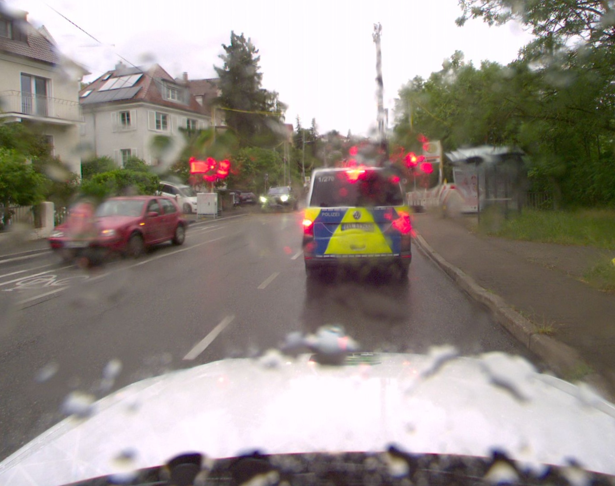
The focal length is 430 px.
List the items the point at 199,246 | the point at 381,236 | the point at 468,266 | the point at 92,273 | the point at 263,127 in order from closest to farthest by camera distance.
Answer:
the point at 381,236 < the point at 468,266 < the point at 92,273 < the point at 199,246 < the point at 263,127

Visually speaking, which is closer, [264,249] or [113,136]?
[264,249]

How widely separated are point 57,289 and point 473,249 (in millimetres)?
8053

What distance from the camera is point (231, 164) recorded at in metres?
29.1

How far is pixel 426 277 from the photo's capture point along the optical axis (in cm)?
747

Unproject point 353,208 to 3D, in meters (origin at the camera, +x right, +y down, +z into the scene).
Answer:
(0.78, -0.57, 7.04)

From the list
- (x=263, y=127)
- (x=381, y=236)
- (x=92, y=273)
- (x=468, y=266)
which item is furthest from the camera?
(x=263, y=127)

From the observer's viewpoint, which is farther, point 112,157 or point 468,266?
point 112,157

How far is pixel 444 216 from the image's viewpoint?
60.9 ft

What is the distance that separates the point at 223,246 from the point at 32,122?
1657 centimetres

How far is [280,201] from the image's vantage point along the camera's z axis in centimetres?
2846

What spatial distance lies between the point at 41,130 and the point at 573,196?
2613cm

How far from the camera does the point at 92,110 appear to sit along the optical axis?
118ft

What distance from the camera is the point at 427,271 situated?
785 centimetres

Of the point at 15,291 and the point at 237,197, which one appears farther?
the point at 237,197

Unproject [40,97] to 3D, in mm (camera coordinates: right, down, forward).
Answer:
(-13114, -7138, 21727)

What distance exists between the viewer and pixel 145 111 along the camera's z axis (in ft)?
114

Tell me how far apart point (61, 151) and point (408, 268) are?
23.0 meters

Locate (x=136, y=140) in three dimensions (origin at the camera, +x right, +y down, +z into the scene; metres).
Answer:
(-13.53, -8.18, 34.86)

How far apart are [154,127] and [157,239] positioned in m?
27.4

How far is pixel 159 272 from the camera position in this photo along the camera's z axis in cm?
875

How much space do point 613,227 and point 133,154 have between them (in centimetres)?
3343

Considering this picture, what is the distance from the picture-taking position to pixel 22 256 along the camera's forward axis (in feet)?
35.3
